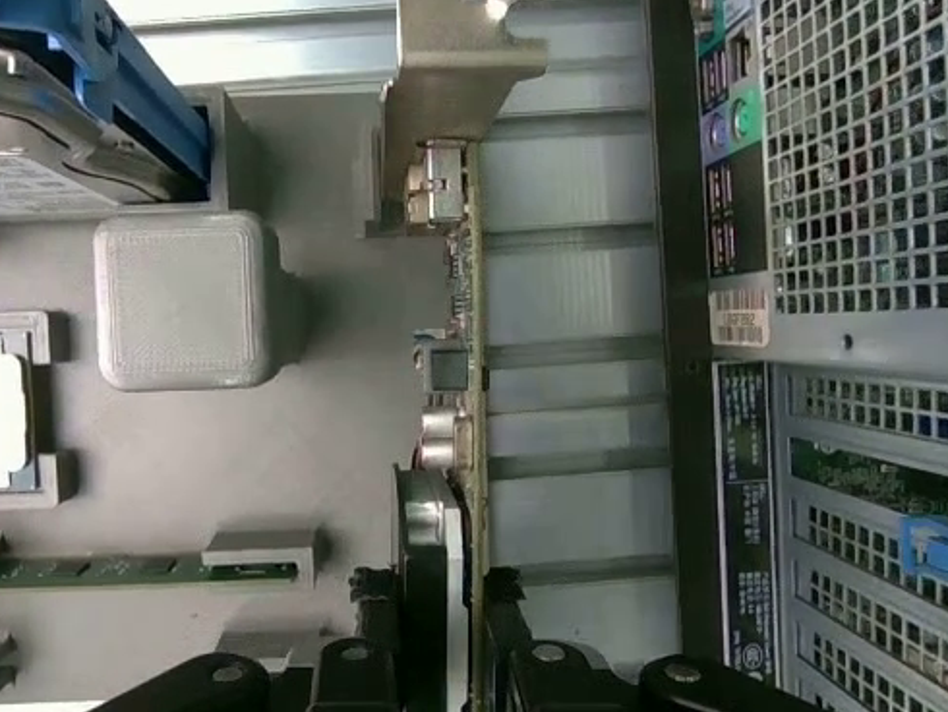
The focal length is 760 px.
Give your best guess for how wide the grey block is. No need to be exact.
3 cm.

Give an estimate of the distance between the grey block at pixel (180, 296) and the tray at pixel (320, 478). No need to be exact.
15 cm.

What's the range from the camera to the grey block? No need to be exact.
12 cm.

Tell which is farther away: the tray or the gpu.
The tray.

